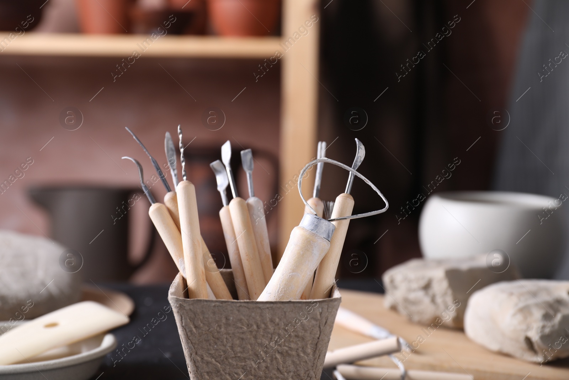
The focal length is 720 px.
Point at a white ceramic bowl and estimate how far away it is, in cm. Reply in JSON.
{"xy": [495, 228], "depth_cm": 73.8}
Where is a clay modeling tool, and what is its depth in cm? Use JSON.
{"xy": [191, 233], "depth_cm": 45.4}
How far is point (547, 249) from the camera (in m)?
0.74
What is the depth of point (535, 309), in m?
0.57
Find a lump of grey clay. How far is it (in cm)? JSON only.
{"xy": [439, 288], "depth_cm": 66.5}
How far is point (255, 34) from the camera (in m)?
0.98
